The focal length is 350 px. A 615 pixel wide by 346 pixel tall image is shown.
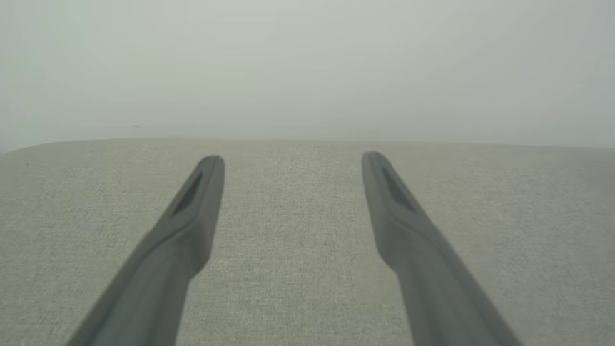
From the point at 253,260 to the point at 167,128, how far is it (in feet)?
1.373

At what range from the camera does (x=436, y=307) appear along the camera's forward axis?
65mm

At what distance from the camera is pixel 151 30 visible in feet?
1.673

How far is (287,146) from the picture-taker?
0.432 meters

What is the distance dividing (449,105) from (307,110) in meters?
0.242

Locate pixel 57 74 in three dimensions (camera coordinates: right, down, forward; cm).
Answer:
(-40.3, -15.8, 54.8)

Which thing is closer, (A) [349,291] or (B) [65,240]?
(A) [349,291]

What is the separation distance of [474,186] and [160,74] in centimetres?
48.1

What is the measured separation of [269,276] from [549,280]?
0.209 m

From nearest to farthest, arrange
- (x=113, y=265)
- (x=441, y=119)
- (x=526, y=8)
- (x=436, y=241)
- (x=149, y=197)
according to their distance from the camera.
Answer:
1. (x=436, y=241)
2. (x=113, y=265)
3. (x=149, y=197)
4. (x=526, y=8)
5. (x=441, y=119)

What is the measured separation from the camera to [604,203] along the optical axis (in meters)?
0.348

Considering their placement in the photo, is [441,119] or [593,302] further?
[441,119]

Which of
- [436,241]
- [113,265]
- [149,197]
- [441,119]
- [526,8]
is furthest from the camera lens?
[441,119]

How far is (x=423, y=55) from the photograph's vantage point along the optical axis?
538 mm

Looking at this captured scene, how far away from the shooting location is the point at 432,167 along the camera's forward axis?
39.5cm

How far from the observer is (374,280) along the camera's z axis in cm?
26.2

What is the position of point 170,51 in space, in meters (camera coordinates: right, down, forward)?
(-0.212, -0.188, 0.529)

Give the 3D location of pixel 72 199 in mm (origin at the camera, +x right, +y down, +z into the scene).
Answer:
(-220, 25, 330)

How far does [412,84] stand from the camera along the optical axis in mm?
565

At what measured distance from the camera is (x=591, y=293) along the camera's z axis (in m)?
0.257

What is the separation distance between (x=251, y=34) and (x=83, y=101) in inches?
12.28

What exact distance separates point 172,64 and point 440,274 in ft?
1.851

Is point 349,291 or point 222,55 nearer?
point 349,291
